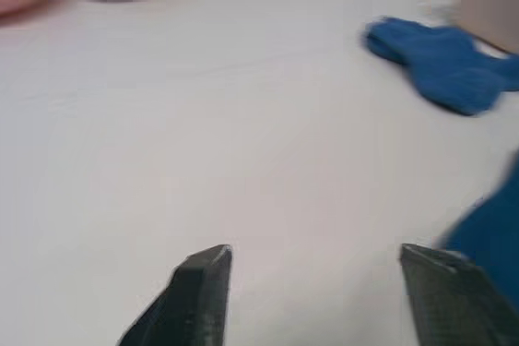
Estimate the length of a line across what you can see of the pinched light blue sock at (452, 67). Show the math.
Physical size ~ 14.2 cm
Edge pixels: (368, 31), (503, 90)
Size in pixels = sqrt((503 - 368)**2 + (90 - 31)**2) = 147 px
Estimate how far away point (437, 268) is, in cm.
7.7
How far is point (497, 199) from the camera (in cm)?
21.8
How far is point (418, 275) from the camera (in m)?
0.087
